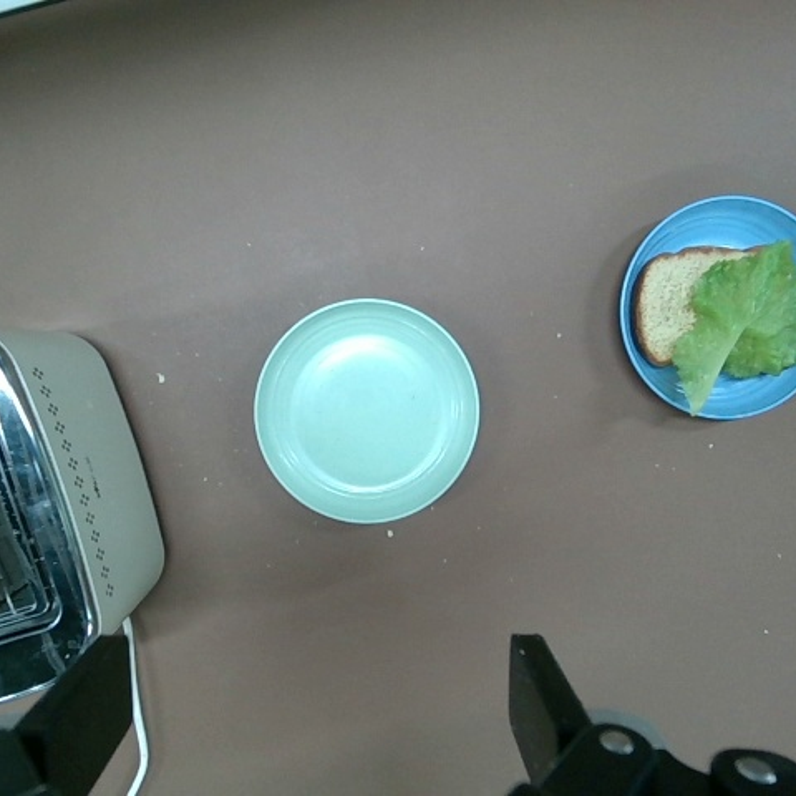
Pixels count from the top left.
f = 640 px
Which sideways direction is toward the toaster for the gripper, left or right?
Left
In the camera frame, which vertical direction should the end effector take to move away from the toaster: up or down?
Down
